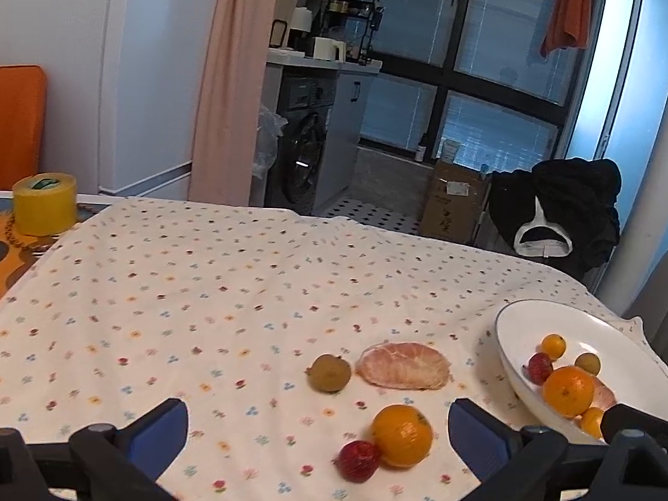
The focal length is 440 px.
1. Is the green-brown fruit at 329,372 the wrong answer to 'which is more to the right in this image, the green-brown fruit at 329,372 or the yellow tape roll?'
no
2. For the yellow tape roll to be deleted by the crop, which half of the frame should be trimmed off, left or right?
left
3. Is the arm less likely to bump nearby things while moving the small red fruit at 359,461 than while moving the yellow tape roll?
yes
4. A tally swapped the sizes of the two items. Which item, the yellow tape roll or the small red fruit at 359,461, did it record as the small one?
the yellow tape roll
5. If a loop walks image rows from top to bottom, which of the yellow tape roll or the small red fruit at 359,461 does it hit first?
the yellow tape roll
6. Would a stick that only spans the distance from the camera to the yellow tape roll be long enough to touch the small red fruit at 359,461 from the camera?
yes
